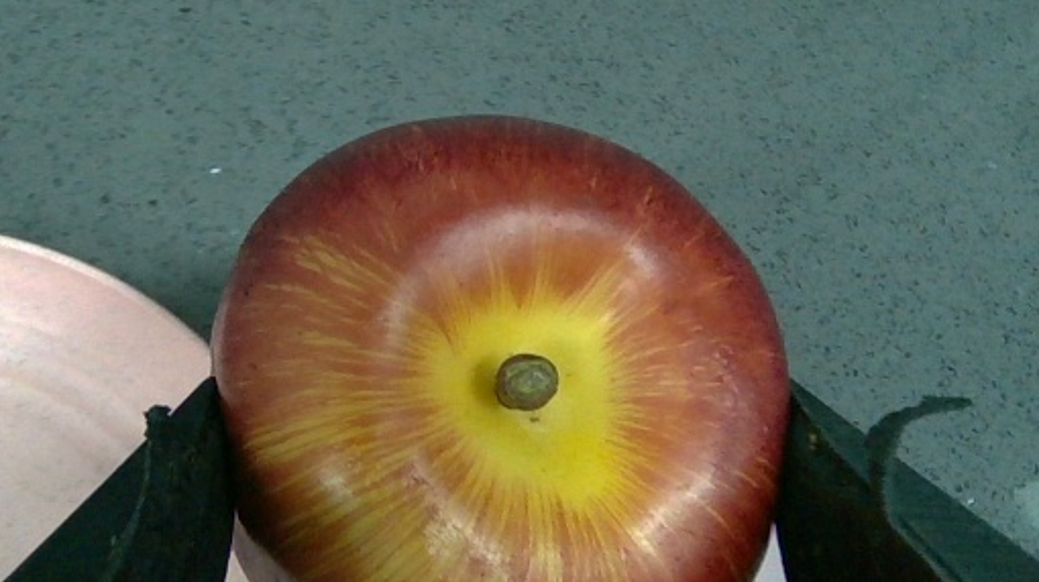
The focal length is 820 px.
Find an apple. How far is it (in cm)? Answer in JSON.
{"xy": [502, 373], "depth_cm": 8.9}
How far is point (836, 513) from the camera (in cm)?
8.3
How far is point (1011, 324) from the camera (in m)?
0.315
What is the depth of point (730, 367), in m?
0.091
